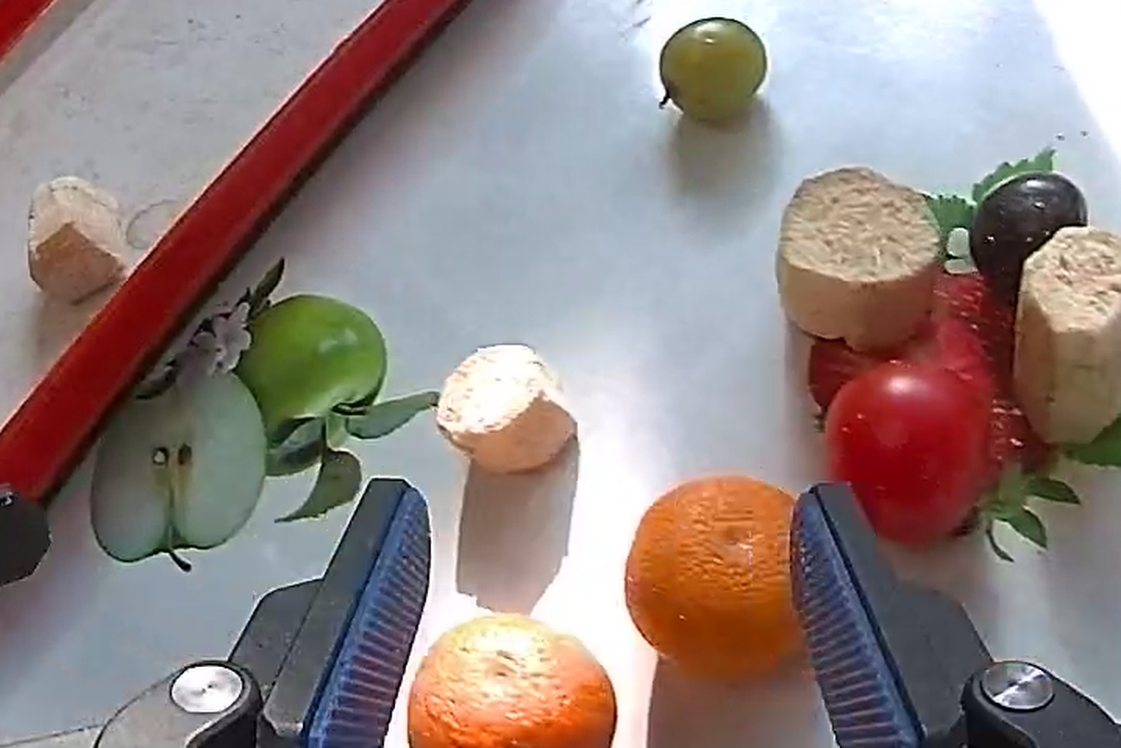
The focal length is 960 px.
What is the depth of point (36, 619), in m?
0.205
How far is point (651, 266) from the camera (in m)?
0.226
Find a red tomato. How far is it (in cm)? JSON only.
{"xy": [911, 433], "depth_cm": 15.6}
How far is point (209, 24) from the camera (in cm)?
33.7
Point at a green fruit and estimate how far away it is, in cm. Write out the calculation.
Location: (712, 66)
Edge pixels: (659, 69), (765, 69)
Span in pixels = 765 - 659 = 106 px
Actual span ≈ 2.7 cm
Depth = focal length × actual span / span in pixels = 960 × 2.7 / 106 = 24.5 cm
